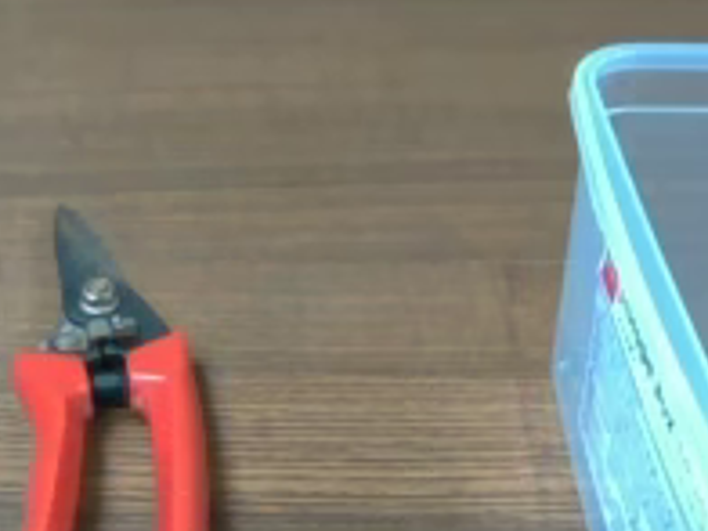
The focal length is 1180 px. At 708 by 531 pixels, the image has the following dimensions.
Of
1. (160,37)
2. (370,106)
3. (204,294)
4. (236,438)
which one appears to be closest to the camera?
(236,438)

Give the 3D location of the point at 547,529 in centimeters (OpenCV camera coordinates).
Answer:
(4.7, 6.7, 31.2)

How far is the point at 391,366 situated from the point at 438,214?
78 millimetres

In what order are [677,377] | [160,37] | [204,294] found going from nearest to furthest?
[677,377]
[204,294]
[160,37]

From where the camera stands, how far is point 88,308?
0.356 meters

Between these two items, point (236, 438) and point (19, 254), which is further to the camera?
point (19, 254)

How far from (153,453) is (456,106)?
211 mm

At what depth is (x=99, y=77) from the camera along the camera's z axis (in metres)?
0.474

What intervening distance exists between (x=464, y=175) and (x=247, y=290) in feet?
0.330

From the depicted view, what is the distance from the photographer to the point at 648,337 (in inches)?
8.79

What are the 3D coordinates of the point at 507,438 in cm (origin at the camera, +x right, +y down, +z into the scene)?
(4.0, 4.7, 33.4)

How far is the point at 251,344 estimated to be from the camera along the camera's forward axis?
356 mm

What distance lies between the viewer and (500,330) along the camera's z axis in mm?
369

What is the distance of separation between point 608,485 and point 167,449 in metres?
0.108

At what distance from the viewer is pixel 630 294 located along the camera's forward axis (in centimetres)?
23.3

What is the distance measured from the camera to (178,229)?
39.9 centimetres

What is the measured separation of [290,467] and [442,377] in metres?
0.057

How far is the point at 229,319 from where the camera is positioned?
36.4 cm

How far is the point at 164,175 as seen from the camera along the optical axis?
0.421 metres

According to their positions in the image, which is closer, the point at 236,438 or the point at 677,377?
the point at 677,377

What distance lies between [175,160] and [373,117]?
3.19 inches

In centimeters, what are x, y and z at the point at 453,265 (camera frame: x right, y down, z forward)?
(3.0, 0.0, 39.3)
